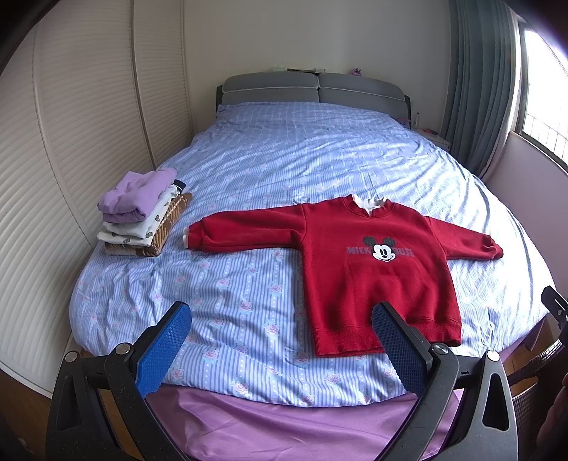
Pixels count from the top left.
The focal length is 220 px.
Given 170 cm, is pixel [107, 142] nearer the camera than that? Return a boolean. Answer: true
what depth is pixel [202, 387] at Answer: 25.0 cm
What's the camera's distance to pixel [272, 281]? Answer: 41.6 cm
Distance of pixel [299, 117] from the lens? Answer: 133.1 cm
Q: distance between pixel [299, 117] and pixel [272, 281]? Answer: 131.5 cm
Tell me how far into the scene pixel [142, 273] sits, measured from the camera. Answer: 42.8 cm
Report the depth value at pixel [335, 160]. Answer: 78.3 cm
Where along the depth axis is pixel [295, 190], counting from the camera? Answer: 61.5 cm
